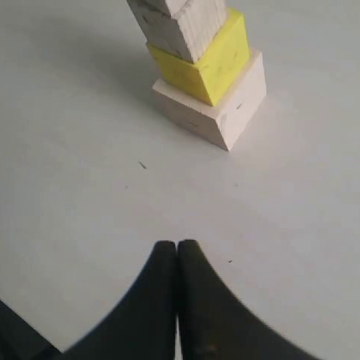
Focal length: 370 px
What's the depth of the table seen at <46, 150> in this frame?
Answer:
roughly 0.495 m
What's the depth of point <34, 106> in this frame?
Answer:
roughly 0.524 m
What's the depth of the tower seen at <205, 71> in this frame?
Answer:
roughly 0.301 m
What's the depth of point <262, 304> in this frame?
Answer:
roughly 0.363 m
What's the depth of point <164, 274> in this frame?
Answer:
roughly 0.094 m
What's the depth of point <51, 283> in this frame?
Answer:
roughly 0.435 m
